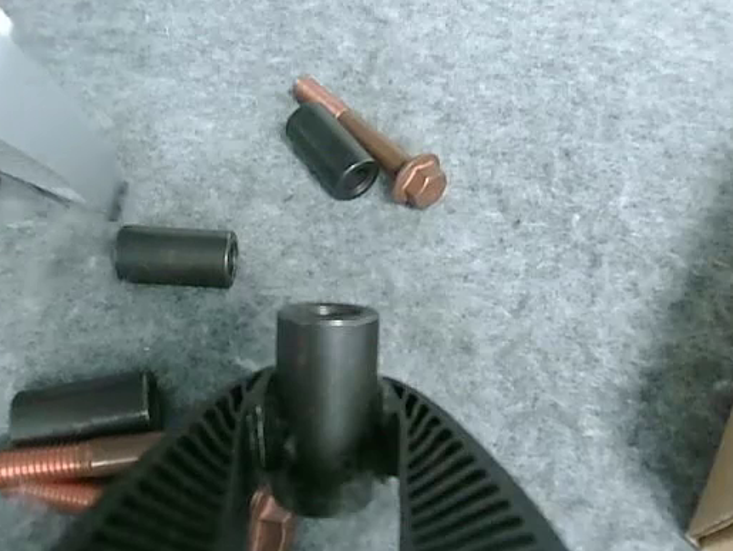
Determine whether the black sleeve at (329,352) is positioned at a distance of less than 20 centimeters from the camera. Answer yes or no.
Yes
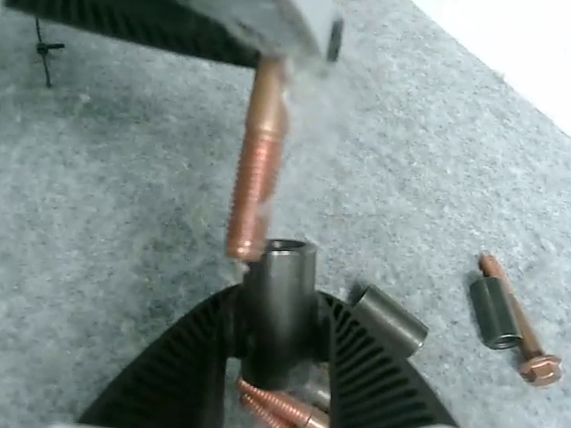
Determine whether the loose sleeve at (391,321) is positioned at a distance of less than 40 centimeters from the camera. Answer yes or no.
Yes
